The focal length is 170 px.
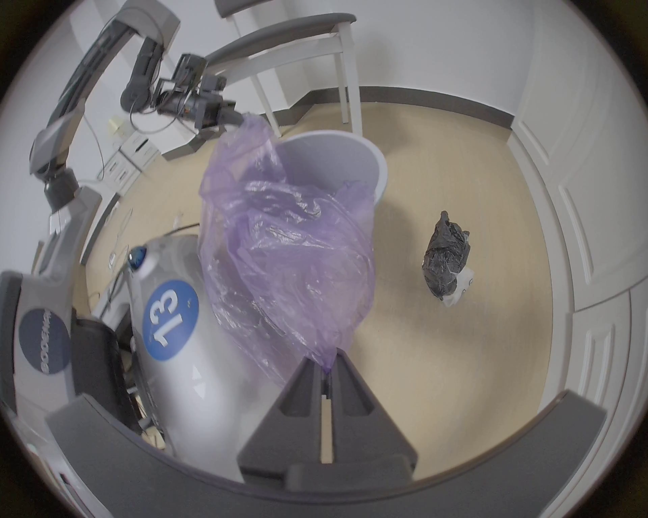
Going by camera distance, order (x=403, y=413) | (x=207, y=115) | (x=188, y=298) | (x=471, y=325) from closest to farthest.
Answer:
(x=188, y=298), (x=207, y=115), (x=403, y=413), (x=471, y=325)

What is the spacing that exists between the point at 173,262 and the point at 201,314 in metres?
0.09

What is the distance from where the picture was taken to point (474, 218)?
0.38 m

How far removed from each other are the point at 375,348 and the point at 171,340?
33.8 cm

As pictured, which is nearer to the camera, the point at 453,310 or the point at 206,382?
the point at 206,382

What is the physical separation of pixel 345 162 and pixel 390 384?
426 millimetres

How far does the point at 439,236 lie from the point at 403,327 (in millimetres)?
196

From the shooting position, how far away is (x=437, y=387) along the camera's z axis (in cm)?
26.2

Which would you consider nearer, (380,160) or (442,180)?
(380,160)

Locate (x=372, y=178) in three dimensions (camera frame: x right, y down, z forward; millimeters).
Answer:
(67, -112, 225)

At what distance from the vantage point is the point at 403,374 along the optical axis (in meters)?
0.29

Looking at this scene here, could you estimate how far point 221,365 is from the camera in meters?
0.13

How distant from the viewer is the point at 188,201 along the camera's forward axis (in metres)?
0.70

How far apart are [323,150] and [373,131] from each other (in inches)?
20.69

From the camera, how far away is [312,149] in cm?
28.6

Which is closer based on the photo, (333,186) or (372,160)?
(372,160)

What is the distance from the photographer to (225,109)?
0.21m

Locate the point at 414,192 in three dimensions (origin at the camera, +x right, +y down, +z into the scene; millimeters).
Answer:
(265, -195, 454)

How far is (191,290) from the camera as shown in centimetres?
16.2

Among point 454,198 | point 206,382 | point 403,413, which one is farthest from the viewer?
point 454,198

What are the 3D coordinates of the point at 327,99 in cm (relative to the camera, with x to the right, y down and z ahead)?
(2.4, -94.1, 80.6)

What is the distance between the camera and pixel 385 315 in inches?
13.63

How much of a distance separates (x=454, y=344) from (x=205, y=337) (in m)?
0.43
